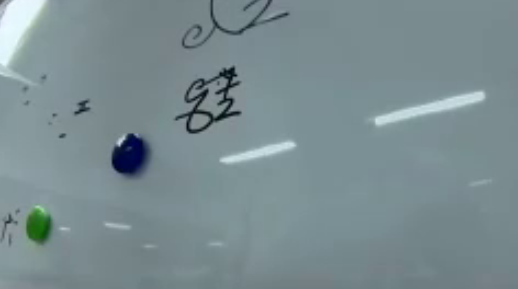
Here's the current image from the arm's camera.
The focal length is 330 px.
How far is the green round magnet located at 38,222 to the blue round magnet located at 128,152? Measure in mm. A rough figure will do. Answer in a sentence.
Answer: It's about 114 millimeters.
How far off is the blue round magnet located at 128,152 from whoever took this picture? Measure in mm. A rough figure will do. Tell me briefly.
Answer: Approximately 222 millimeters.
